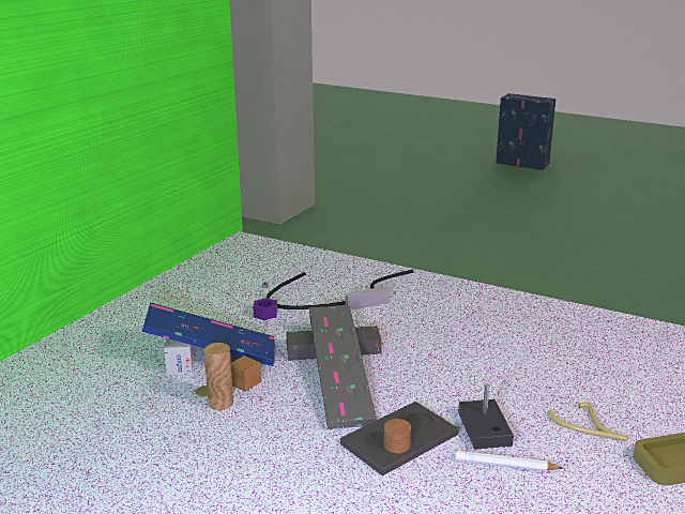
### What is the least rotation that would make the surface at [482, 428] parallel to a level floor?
0 deg

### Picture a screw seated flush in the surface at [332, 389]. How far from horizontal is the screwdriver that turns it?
82 deg

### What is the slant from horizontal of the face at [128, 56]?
90 deg

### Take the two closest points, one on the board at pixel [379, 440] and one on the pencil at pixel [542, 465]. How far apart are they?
1.0 inches

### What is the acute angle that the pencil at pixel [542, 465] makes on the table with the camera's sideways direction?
13 deg

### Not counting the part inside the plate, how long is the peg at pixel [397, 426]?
0.9 inches

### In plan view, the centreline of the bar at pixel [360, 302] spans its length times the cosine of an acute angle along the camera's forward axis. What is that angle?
69 deg

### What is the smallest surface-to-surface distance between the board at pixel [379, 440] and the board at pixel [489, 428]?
0.4 inches

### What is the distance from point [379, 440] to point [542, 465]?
6.7 inches

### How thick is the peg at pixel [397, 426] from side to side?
1.1 inches

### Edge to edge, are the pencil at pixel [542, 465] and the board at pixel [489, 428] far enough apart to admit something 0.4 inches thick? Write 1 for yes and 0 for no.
1

